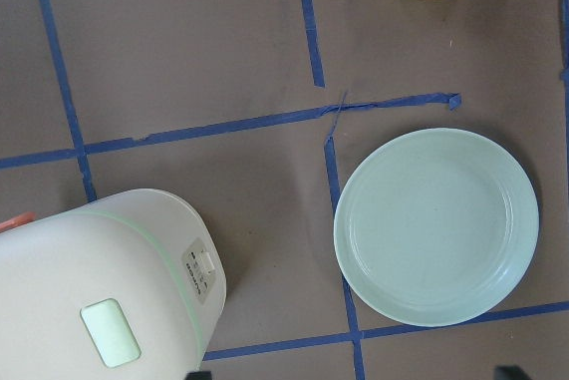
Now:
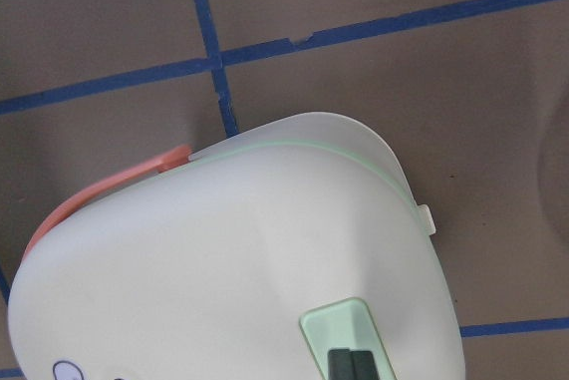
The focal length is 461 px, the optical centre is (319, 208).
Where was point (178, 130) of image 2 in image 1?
[52, 198]
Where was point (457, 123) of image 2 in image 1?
[250, 196]
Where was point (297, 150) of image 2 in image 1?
[86, 216]
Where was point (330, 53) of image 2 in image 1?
[161, 148]
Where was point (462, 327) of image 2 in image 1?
[267, 343]
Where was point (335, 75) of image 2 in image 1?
[165, 163]
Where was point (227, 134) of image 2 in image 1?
[88, 201]
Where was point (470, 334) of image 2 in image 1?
[274, 349]
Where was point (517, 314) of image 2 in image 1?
[305, 332]
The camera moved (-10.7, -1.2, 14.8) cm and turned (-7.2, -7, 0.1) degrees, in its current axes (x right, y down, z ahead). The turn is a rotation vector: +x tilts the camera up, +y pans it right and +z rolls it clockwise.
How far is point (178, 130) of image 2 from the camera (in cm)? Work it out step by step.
Same point in image 1: (52, 198)
Lens distortion: small
With the camera's turn undone = (52, 198) rotated by (7.2, 7, -0.1) degrees = (120, 142)
Parallax in x = 120 - 178 = -58 px
Pixels from centre = 120 - 319 = -199 px
Depth = (focal length * move right - pixels from centre * move ahead) / parallax = (461 * (-10.7) - (-199) * 14.8) / (-58) = (-4932.7 - (-2945.2)) / (-58) = -1987.5 / (-58) = 34.3 cm
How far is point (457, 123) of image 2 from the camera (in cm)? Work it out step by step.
Same point in image 1: (250, 196)
Lens distortion: small
With the camera's turn undone = (250, 196) rotated by (7.2, 7, -0.1) degrees = (306, 138)
Parallax in x = 306 - 457 = -151 px
Pixels from centre = 306 - 319 = -13 px
Depth = (focal length * move right - pixels from centre * move ahead) / parallax = (461 * (-10.7) - (-13) * 14.8) / (-151) = (-4932.7 - (-192.4)) / (-151) = -4740.3 / (-151) = 31.4 cm
